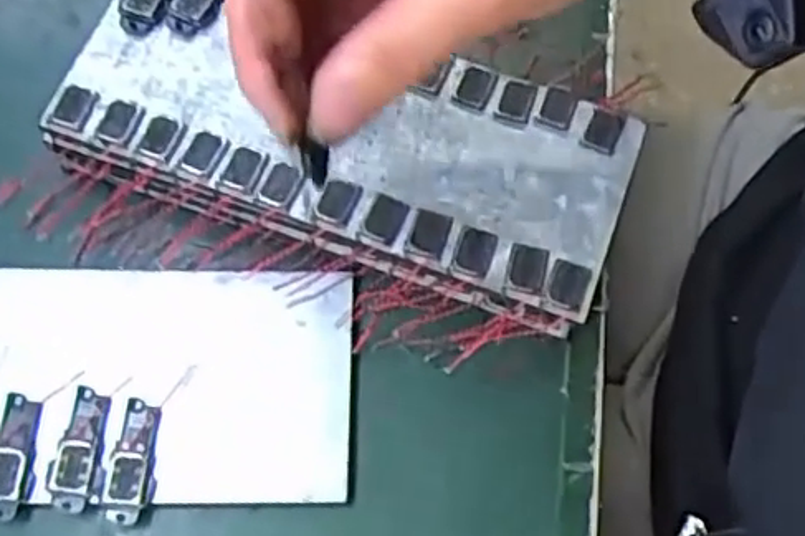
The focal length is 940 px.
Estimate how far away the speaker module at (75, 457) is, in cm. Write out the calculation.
Opposite edges: (91, 388), (61, 510)
Physical span: about 4.2 cm
Span in the image = sqrt((91 - 61)^2 + (510 - 388)^2) = 126 px
Distance from the camera = focal length * physical span / span in the image = 940 * 4.2 / 126 = 31.3 cm
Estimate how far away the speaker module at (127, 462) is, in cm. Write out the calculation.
Opposite edges: (143, 400), (120, 525)
Physical span: about 4.2 cm
Span in the image = sqrt((143 - 120)^2 + (525 - 400)^2) = 127 px
Distance from the camera = focal length * physical span / span in the image = 940 * 4.2 / 127 = 31.1 cm
